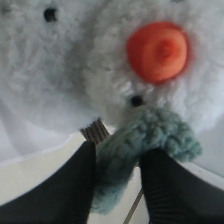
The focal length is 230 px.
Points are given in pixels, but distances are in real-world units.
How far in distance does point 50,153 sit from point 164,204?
0.26m

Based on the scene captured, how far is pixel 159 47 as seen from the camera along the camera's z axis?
3.80 inches

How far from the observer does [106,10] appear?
0.364 feet

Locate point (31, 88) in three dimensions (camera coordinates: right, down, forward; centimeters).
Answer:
(-4.6, -1.4, 12.9)

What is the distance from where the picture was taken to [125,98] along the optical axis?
0.364 feet

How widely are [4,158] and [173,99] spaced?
0.21 metres

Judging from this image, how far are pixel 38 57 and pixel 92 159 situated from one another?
0.201 feet

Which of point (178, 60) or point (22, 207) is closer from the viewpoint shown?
point (22, 207)

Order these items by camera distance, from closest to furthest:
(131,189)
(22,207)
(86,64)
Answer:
(22,207), (86,64), (131,189)

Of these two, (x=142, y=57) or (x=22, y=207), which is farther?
(x=142, y=57)

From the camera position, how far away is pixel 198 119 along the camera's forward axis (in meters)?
0.12

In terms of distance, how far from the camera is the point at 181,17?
0.326 feet

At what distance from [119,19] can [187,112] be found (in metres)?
0.06

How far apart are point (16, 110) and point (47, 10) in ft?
0.21

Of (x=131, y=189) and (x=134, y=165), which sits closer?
(x=134, y=165)

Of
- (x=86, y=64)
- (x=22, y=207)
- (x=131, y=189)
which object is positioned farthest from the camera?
(x=131, y=189)

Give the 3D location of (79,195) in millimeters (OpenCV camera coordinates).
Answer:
(-10, 27, 77)

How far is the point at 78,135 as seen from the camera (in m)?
0.37

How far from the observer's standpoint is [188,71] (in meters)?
0.10

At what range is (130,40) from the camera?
10.5 cm

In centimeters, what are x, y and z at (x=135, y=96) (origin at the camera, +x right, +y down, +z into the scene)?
(1.1, -0.7, 11.1)

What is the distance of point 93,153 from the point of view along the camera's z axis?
105 mm
